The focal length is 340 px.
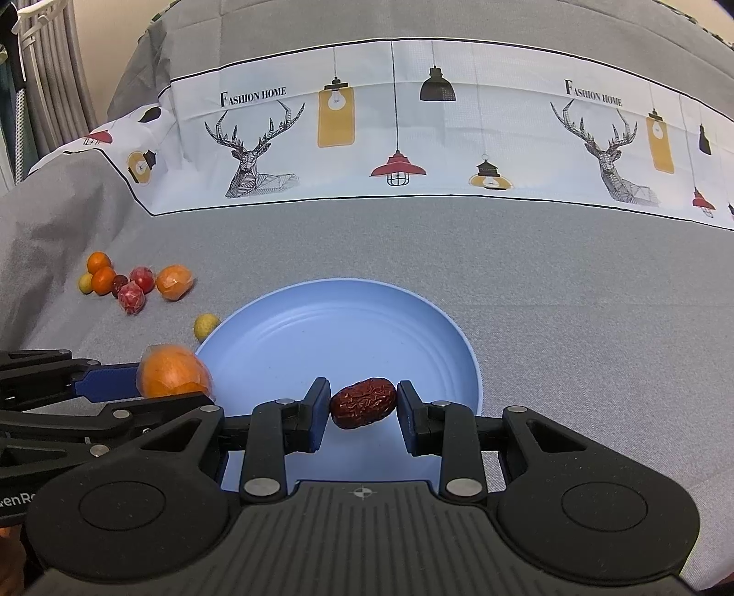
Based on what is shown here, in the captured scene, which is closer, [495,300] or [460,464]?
[460,464]

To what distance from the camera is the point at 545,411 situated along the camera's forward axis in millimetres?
204

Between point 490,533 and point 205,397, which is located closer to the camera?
point 490,533

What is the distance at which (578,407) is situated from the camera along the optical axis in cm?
20.1

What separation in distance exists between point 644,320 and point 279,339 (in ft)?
1.106

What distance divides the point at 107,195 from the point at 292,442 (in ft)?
1.781

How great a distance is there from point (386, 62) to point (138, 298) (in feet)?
1.673

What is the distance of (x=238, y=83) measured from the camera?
19.71 inches

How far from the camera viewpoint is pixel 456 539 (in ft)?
0.145

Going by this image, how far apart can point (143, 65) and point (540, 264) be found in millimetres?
902

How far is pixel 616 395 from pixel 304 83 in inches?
24.26

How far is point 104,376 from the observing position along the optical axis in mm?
138

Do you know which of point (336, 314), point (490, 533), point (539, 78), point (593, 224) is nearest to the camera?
point (490, 533)

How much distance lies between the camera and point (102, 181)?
1.293 feet

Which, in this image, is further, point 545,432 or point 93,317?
point 93,317

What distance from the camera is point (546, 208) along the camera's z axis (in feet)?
1.331

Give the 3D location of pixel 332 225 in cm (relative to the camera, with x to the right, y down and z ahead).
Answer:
(-3.9, -9.9, 40.7)

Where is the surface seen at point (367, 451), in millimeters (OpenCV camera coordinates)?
(2, 88, 197)

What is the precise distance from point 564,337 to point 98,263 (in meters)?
0.546

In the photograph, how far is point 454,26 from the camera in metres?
0.423

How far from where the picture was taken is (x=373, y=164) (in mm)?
494

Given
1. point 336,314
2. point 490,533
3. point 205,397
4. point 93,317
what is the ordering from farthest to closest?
point 93,317
point 336,314
point 205,397
point 490,533

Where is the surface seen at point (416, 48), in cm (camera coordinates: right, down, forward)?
(8.7, -43.2, 44.9)
